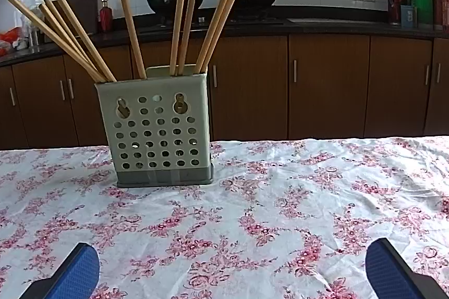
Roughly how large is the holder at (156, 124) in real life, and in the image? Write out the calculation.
Real size ≈ 15.5 cm
Opposite edges: (150, 67), (158, 186)
Apparent size = sqrt((158 - 150)^2 + (186 - 67)^2) = 119 px
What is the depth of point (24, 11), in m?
0.240
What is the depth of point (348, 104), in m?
1.538
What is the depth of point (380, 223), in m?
0.313
